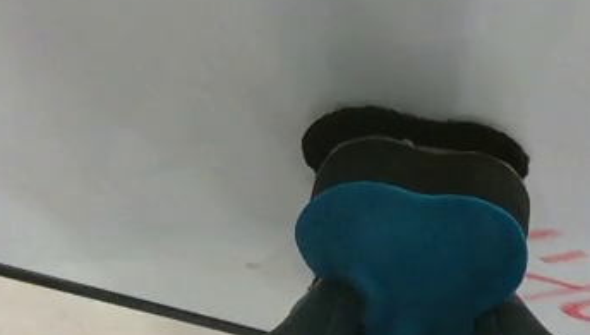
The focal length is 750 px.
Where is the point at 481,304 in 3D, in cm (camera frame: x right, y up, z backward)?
(2.9, -2.2, -11.4)

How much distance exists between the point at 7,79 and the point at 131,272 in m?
0.064

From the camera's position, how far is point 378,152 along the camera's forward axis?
0.398 feet

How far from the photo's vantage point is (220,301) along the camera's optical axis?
0.237 m

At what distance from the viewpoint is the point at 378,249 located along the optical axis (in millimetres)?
116

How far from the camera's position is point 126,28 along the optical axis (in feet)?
0.686

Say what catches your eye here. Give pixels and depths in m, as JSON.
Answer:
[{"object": "small blue eraser", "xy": [410, 243], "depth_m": 0.114}]

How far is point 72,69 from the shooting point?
0.700 feet

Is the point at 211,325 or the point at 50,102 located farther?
the point at 211,325

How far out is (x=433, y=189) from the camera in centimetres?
11.2

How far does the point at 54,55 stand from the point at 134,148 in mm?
32

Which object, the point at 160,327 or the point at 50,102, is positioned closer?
the point at 50,102

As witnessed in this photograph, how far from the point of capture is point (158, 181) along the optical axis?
22.4cm

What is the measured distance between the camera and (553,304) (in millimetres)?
236

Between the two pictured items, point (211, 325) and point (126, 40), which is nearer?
point (126, 40)

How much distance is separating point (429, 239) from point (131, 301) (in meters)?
0.146

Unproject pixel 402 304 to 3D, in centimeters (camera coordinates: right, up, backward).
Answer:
(1.7, -2.2, -11.8)

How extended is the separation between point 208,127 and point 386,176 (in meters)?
0.111
